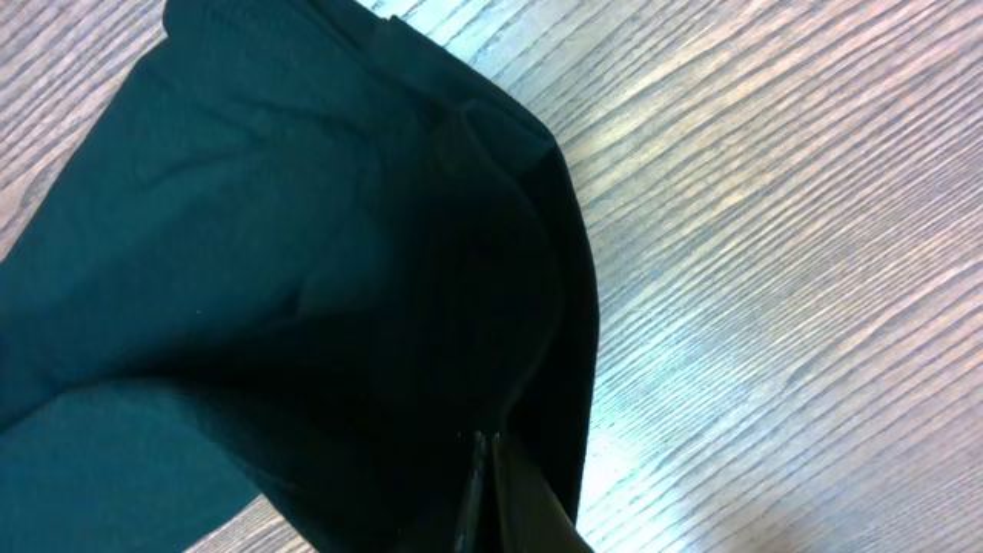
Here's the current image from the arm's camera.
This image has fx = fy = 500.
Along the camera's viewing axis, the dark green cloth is 22.1 centimeters out.
